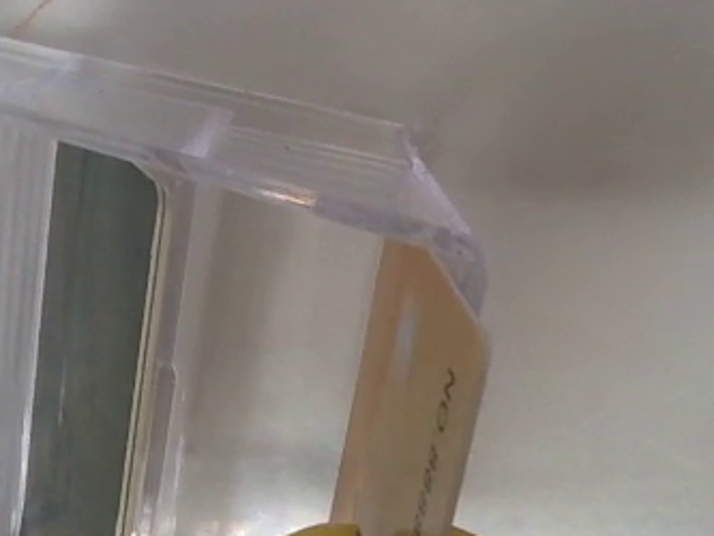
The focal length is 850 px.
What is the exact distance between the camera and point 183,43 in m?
0.15

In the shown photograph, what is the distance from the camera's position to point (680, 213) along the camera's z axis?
131mm

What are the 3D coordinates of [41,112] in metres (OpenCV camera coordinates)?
(-0.055, -0.027, 0.148)

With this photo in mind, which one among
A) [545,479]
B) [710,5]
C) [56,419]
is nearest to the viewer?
[710,5]

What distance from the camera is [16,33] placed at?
0.16 meters

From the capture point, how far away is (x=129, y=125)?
0.474 feet

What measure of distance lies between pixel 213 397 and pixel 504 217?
2.54 inches

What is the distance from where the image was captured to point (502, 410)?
14.6 cm

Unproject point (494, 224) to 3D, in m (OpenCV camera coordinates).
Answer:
(0.023, -0.007, 0.140)

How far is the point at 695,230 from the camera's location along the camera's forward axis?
13.1 cm

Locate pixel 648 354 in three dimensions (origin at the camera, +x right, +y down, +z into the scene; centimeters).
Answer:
(4.8, 1.4, 13.7)

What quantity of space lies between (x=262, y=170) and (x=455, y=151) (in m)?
0.03

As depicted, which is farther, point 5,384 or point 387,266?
point 5,384

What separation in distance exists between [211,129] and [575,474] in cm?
8.6

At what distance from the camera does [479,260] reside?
0.456 ft

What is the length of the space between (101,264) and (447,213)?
0.07 metres

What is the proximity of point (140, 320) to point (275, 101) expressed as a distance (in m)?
0.05

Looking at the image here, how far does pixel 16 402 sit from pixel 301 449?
0.06m

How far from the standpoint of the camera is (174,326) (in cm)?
15.8

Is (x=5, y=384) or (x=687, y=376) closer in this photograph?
(x=687, y=376)

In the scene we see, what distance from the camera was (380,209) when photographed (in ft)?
0.45

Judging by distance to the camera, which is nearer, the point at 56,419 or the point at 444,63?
the point at 444,63

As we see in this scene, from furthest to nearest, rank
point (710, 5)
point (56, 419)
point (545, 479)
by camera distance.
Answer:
point (56, 419) → point (545, 479) → point (710, 5)
